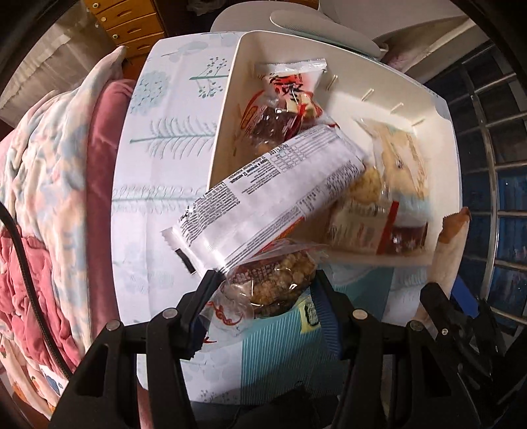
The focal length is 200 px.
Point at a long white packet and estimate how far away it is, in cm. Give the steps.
Position in the image: (270, 205)
Opposite edges: (243, 166), (287, 231)
Size in pixels = sqrt((287 - 243)^2 + (231 - 166)^2) = 78 px
True size ≈ 5.1 cm
Distance = focal length * true size / size in pixels = 200 * 5.1 / 78 = 13.1 cm
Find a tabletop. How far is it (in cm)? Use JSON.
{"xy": [165, 139], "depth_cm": 23.3}
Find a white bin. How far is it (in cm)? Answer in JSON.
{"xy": [224, 132], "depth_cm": 16.5}
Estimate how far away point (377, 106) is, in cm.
24.7
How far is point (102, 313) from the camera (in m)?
0.39
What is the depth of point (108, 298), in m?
0.41
